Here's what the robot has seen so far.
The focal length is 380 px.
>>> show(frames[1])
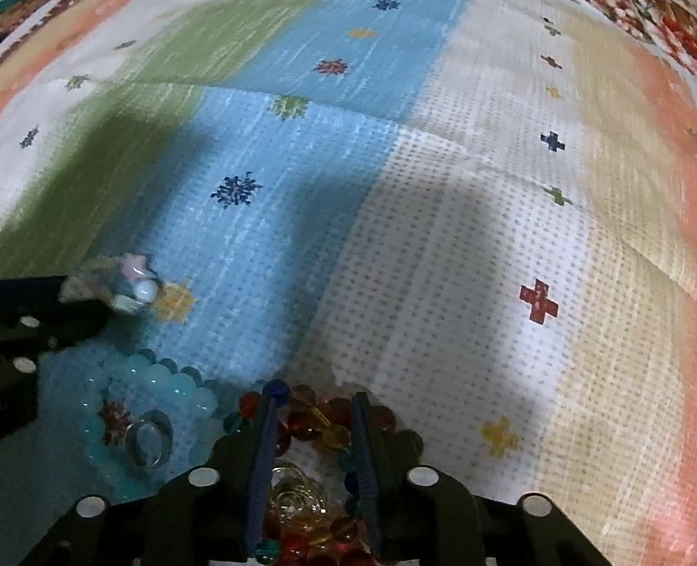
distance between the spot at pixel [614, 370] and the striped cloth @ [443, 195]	11.2 centimeters.
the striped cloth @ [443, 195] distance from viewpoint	16.3 centimeters.
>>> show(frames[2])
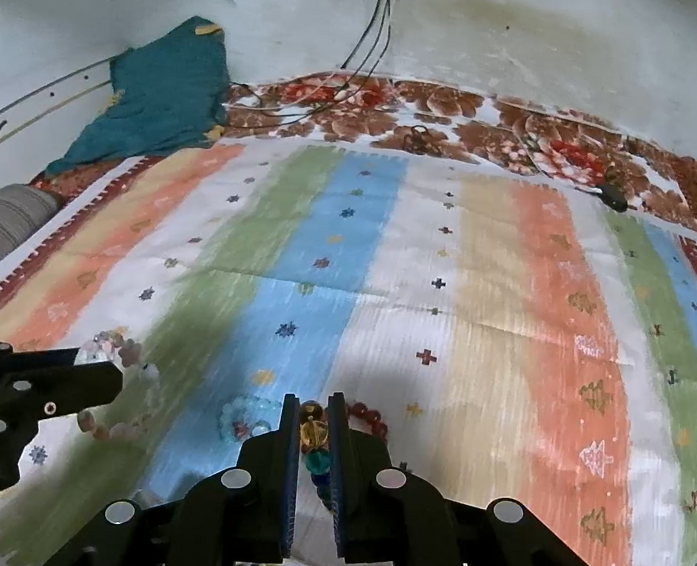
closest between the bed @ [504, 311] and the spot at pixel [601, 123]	The bed @ [504, 311].
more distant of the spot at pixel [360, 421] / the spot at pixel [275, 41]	The spot at pixel [275, 41].
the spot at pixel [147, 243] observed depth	49.0 centimeters.
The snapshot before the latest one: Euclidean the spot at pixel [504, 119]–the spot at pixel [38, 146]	30.1 centimeters.
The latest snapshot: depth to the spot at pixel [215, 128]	81.7 centimeters.
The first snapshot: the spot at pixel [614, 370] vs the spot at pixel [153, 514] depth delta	8.0 centimeters.
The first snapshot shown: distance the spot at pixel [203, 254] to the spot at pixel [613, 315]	18.8 centimeters.
